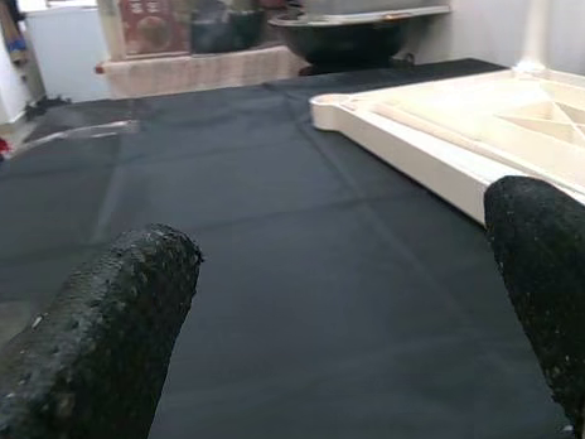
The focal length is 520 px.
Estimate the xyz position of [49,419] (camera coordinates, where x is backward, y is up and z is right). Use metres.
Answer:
(-0.060, -0.022, -0.027)

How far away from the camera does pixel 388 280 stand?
0.317 m

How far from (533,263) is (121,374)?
64mm

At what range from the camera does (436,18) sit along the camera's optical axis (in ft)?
3.527

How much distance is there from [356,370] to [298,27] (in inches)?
36.52

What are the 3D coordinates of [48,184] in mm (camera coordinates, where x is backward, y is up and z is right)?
(-502, 34, -234)

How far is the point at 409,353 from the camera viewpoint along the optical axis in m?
0.256

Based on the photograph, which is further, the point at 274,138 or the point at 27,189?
the point at 274,138

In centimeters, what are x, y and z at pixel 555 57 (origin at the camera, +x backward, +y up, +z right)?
(-77.7, 25.7, 41.8)

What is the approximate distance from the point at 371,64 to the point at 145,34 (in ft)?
1.906

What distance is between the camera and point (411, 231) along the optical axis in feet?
1.223

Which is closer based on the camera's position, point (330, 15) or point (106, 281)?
point (106, 281)

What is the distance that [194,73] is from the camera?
4.301 feet

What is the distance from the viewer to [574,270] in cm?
7.1

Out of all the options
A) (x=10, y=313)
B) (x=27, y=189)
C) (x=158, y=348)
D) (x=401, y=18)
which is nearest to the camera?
(x=158, y=348)

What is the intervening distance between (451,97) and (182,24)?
2.860ft

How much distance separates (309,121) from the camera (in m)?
0.649

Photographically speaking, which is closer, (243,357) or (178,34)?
(243,357)

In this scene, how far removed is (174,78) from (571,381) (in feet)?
4.374

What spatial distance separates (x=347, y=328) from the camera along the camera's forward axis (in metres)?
0.278

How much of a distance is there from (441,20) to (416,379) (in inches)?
39.50

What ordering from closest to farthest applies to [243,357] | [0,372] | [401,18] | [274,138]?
[0,372] → [243,357] → [274,138] → [401,18]

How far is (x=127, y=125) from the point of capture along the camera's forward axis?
681 millimetres
